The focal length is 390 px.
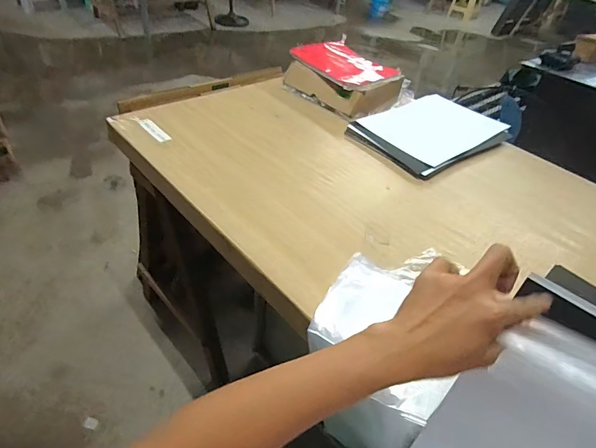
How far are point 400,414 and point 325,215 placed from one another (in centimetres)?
41.5

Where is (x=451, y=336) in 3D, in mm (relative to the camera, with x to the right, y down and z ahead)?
(118, 86, 301)

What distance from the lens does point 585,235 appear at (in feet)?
2.67

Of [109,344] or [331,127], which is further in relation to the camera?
[109,344]

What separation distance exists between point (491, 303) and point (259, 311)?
3.454 ft

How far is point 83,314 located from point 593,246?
1838 millimetres

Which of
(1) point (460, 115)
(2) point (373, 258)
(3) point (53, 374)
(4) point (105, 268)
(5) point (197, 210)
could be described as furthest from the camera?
(4) point (105, 268)

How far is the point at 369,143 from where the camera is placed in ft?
3.33

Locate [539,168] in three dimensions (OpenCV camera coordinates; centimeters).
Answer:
(65.3, -15.0, 105.5)

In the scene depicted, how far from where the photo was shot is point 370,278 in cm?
61.5

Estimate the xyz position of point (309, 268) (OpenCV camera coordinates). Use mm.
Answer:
(20, 79, 690)

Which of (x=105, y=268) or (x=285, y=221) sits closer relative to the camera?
(x=285, y=221)

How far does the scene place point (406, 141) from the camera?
1028 mm

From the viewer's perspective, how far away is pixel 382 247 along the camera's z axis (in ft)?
2.34

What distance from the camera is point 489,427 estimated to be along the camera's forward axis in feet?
1.35

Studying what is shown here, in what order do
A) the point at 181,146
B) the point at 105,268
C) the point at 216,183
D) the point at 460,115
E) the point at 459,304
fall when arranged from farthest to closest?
the point at 105,268 → the point at 460,115 → the point at 181,146 → the point at 216,183 → the point at 459,304

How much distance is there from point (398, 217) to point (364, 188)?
109 mm

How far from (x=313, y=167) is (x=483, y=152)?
49.8 centimetres

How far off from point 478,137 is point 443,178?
253 mm

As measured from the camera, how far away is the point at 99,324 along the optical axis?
5.510ft

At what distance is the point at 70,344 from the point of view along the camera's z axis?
1.65m

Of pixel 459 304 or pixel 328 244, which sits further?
pixel 328 244

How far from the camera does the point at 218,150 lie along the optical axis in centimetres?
94.2
